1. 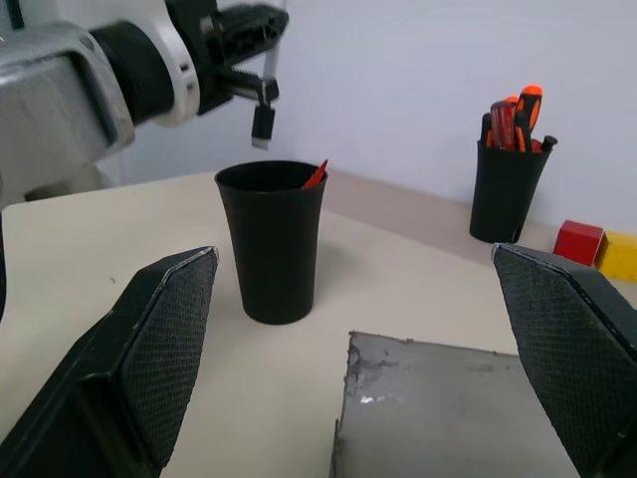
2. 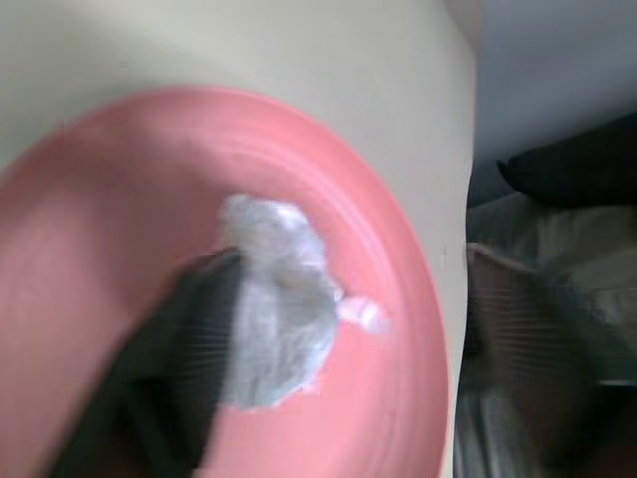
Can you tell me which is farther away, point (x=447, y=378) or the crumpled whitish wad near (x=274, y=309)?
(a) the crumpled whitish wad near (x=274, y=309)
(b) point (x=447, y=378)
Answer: b
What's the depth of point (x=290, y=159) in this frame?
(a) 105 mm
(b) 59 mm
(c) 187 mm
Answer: c
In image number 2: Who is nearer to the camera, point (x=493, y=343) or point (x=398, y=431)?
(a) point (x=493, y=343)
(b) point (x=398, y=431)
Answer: a
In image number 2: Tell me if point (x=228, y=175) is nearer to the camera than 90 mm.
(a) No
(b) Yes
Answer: a
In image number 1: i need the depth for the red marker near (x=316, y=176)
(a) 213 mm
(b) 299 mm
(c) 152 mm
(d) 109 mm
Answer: b
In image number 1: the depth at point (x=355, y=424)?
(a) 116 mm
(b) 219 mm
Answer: b
